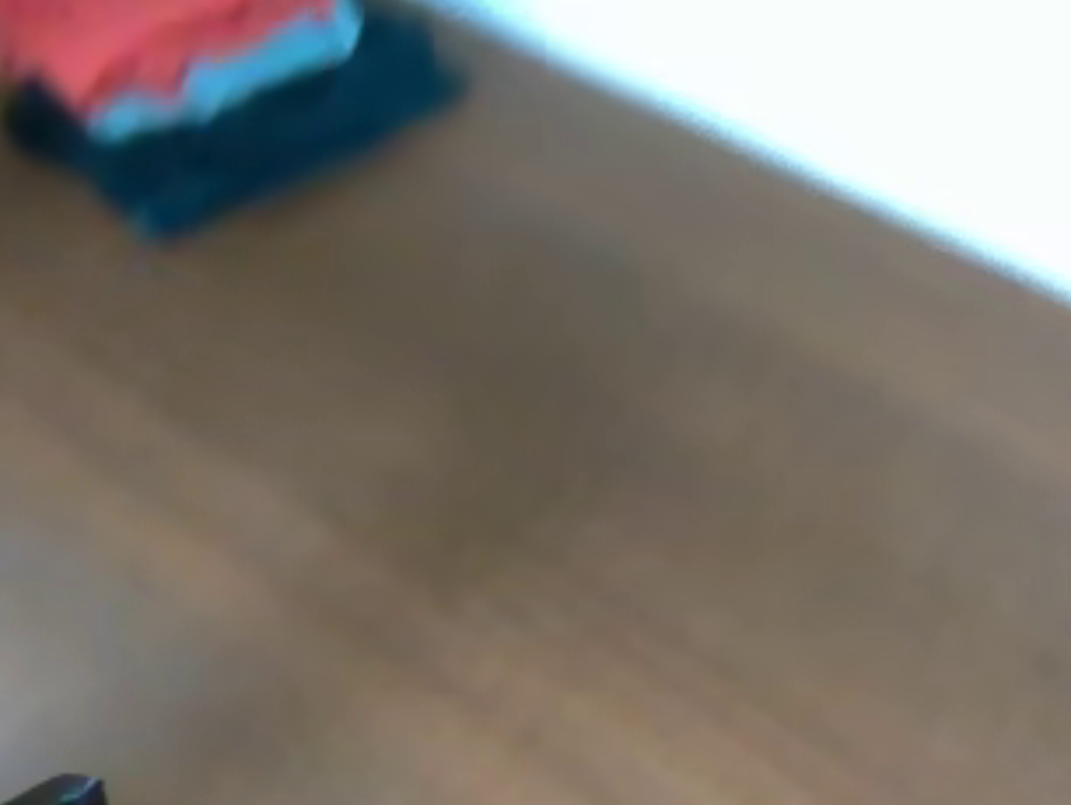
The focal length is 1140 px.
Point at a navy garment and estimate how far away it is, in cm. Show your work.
Position in the image: (173, 176)
Edges: (66, 167), (459, 80)
Size in pixels = sqrt((459 - 66)^2 + (167 - 80)^2) = 403 px
True size ≈ 28.7 cm
Distance from the camera = focal length * true size / size in pixels = 1140 * 28.7 / 403 = 81.2 cm
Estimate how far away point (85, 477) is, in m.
0.659
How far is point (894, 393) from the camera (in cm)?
72.4
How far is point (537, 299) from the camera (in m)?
0.758
